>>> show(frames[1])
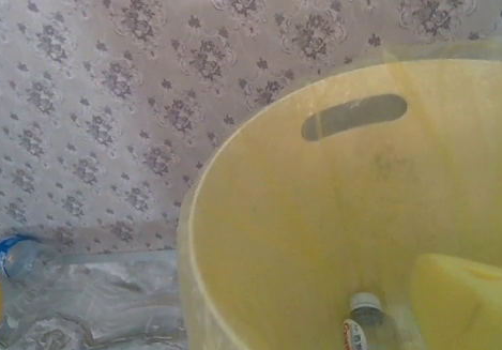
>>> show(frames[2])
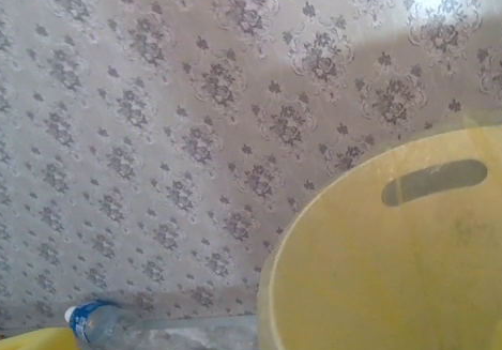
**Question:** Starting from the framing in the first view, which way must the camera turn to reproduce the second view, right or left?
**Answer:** left

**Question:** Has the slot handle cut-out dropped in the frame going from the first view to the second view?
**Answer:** yes

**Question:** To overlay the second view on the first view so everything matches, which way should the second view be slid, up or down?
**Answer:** up

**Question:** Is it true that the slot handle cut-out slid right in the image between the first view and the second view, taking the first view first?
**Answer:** yes

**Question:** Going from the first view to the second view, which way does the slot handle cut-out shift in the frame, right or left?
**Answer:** right

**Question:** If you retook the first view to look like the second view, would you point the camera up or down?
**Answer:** up

